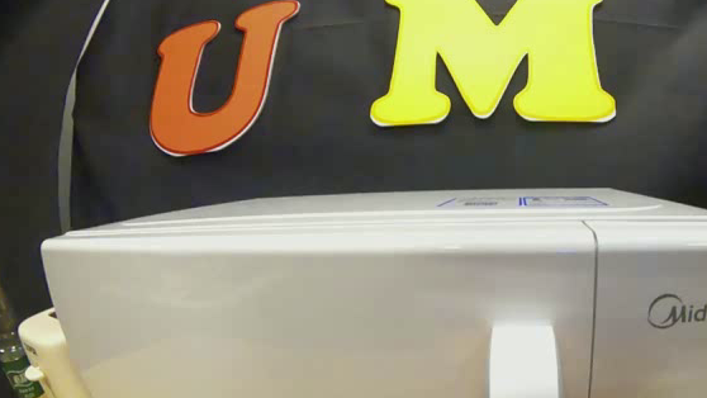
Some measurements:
The distance between the lens and the spot at pixel column 658, row 368 is 3.7 inches.
The distance between the lens and the spot at pixel column 408, row 33 is 22.5 inches.
The distance between the lens and the spot at pixel column 290, row 345 is 5.4 inches.
The distance between the lens and the spot at pixel column 390, row 364 is 4.9 inches.
The distance between the lens and the spot at pixel column 442, row 298 is 4.6 inches.
